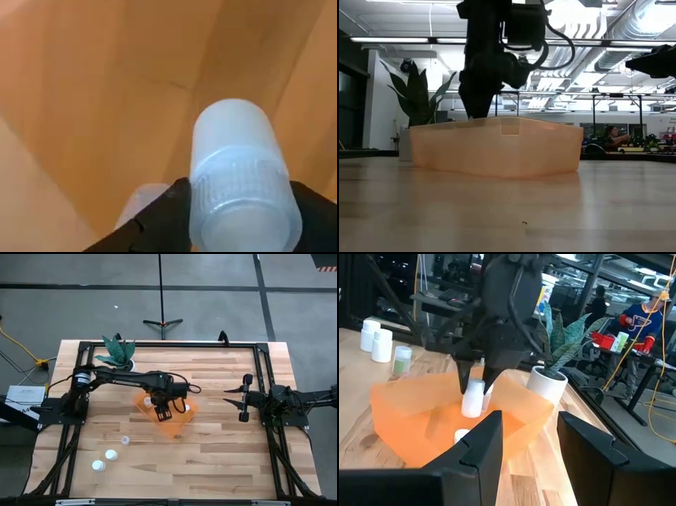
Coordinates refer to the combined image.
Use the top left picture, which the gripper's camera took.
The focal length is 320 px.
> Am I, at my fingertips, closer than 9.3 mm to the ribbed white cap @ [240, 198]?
nope
